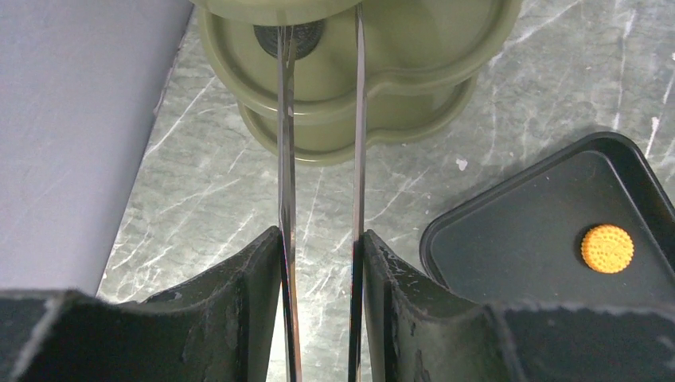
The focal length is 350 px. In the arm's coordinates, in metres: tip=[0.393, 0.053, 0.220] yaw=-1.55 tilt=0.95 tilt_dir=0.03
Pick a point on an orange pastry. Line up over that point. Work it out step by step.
Orange pastry: at (608, 250)
Going straight down, the gripper lands at: (333, 223)
Error right in the image ≈ 0.277 m
Error up in the image ≈ -0.023 m
Image right, in the arm's axes = (cos(yaw), sin(yaw)) = (cos(-1.55), sin(-1.55)) = (0.021, -1.000)
Image up, in the arm's axes = (-sin(yaw), cos(yaw)) = (1.000, 0.021)
Move = error right × image right + error up × image up = 0.277 × (0.021, -1.000) + (-0.023) × (1.000, 0.021) = (-0.017, -0.277) m
New position = tip + move = (0.393, 0.053) + (-0.017, -0.277) = (0.376, -0.224) m
Length of the move = √((-0.017)² + (-0.277)²) = 0.278 m
Already lined up (within 0.02 m)? 0.278 ≥ 0.02, so no
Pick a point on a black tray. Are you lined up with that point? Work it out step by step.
Black tray: at (500, 247)
Going straight down, the gripper lands at: (333, 223)
Error right in the image ≈ 0.173 m
Error up in the image ≈ -0.023 m
Image right, in the arm's axes = (cos(yaw), sin(yaw)) = (cos(-1.55), sin(-1.55)) = (0.021, -1.000)
Image up, in the arm's axes = (-sin(yaw), cos(yaw)) = (1.000, 0.021)
Move = error right × image right + error up × image up = 0.173 × (0.021, -1.000) + (-0.023) × (1.000, 0.021) = (-0.019, -0.173) m
New position = tip + move = (0.393, 0.053) + (-0.019, -0.173) = (0.374, -0.120) m
Length of the move = √((-0.019)² + (-0.173)²) = 0.174 m
Lined up (within 0.02 m)? 0.174 ≥ 0.02, so no
